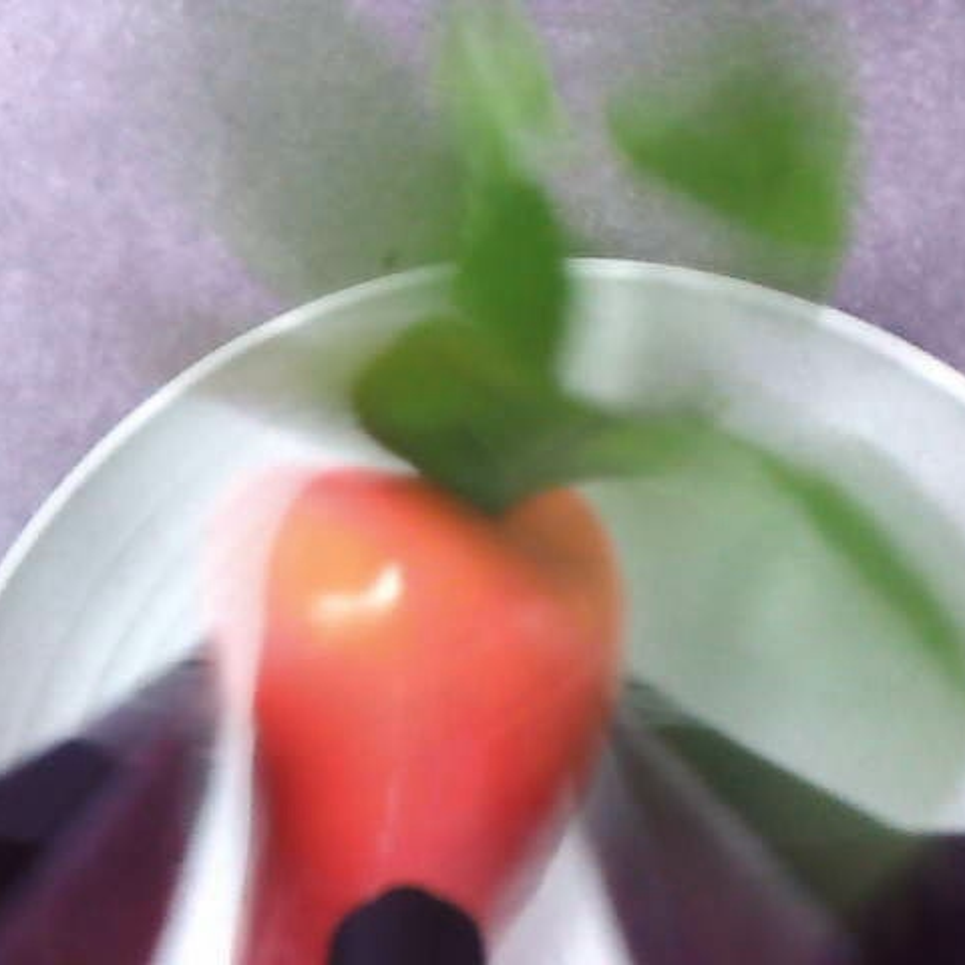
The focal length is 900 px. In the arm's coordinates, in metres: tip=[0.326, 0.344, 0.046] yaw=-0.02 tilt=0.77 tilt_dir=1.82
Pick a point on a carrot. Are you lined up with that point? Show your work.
Carrot: pixel (417, 664)
Where the gripper would land, going straight down: (391, 654)
Gap right in the picture ≈ 0.010 m
Gap up in the picture ≈ -0.006 m
Picture right, in the arm's axes = (cos(yaw), sin(yaw)) = (cos(-0.02), sin(-0.02)) = (1.000, -0.020)
Picture up, in the arm's axes = (-sin(yaw), cos(yaw)) = (0.020, 1.000)
Move = gap right * picture right + gap up * picture up = 0.010 * (1.000, -0.020) + (-0.006) * (0.020, 1.000) = (0.010, -0.006) m
New position = tip + move = (0.326, 0.344) + (0.010, -0.006) = (0.336, 0.338) m
Distance to move = sqrt(0.010^2 + (-0.006)^2) = 0.012 m
Lined up (within 0.02 m)? 0.012 < 0.02, so yes
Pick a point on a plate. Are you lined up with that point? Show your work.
Plate: pixel (73, 582)
Where the gripper would land, going straight down: (391, 654)
Gap right in the picture ≈ -0.075 m
Gap up in the picture ≈ 0.023 m
Picture right, in the arm's axes = (cos(yaw), sin(yaw)) = (cos(-0.02), sin(-0.02)) = (1.000, -0.020)
Picture up, in the arm's axes = (-sin(yaw), cos(yaw)) = (0.020, 1.000)
Move = gap right * picture right + gap up * picture up = -0.075 * (1.000, -0.020) + 0.023 * (0.020, 1.000) = (-0.075, 0.025) m
New position = tip + move = (0.326, 0.344) + (-0.075, 0.025) = (0.251, 0.369) m
Distance to move = sqrt((-0.075)^2 + 0.025^2) = 0.079 m
Lined up (within 0.02 m)? 0.079 >= 0.02, so no
